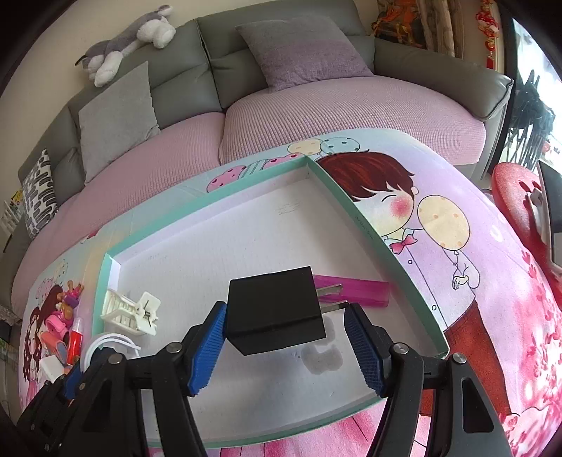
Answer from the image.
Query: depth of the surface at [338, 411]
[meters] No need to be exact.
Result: approx. 0.11 m
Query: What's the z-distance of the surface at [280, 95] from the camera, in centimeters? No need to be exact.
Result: approx. 52 cm
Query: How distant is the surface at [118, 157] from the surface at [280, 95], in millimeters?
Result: approx. 616 mm
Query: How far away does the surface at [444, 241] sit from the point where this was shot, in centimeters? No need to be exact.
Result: approx. 16 cm
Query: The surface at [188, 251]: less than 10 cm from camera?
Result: no
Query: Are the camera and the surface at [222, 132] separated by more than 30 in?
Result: no
